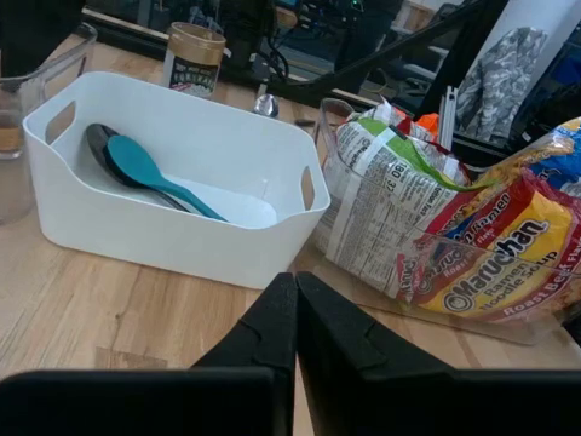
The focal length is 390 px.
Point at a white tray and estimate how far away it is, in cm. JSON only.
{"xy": [237, 155], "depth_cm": 37.7}
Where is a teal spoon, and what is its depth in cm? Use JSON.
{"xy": [127, 156], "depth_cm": 34.5}
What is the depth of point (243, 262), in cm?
28.2
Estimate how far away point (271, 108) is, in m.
0.603
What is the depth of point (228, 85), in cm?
68.8
